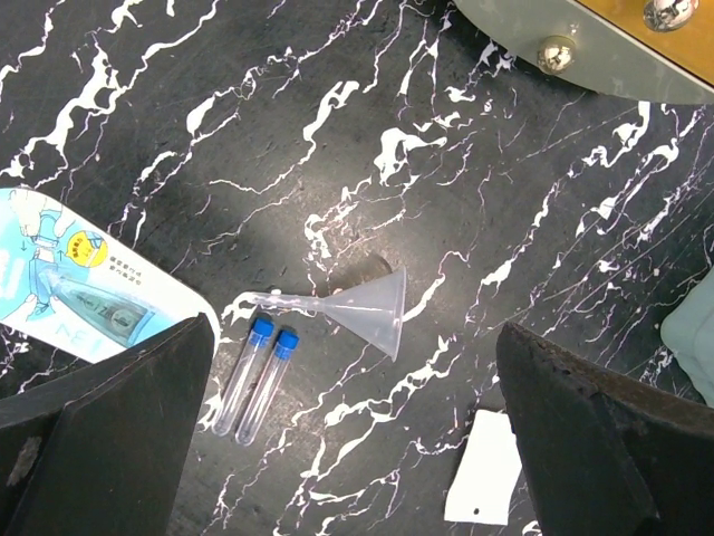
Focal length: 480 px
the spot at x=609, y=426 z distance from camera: 8.3 cm
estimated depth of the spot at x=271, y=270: 32.6 cm
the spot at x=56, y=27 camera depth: 27.5 cm
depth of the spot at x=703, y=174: 41.3 cm
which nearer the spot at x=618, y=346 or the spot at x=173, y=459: the spot at x=173, y=459
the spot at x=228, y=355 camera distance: 32.6 cm
